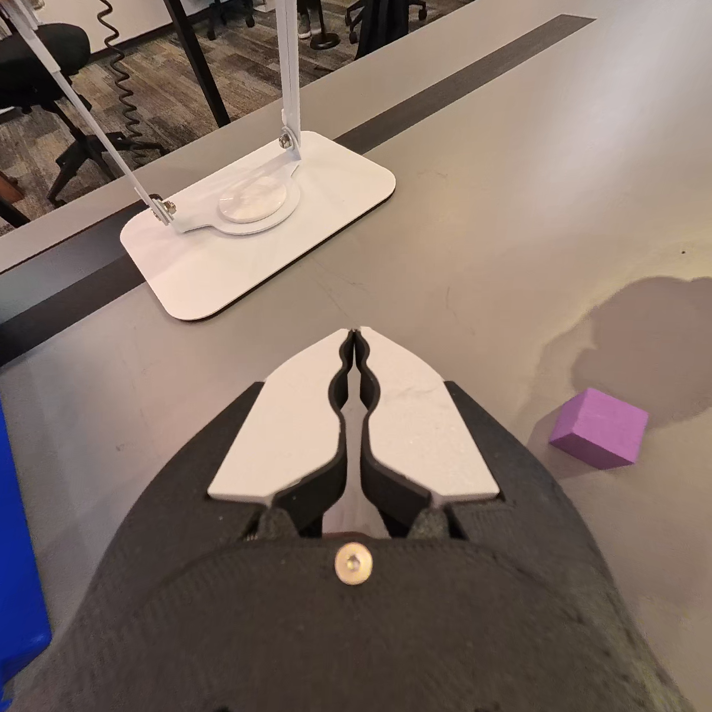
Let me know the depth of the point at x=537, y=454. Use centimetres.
approx. 15.4 cm
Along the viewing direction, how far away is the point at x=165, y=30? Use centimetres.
approx. 300.4 cm
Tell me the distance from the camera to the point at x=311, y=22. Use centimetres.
approx. 265.7 cm
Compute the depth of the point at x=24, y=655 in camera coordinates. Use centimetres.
approx. 12.7 cm
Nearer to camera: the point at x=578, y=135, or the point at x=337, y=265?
the point at x=337, y=265
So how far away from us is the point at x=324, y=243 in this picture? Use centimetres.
approx. 24.7 cm
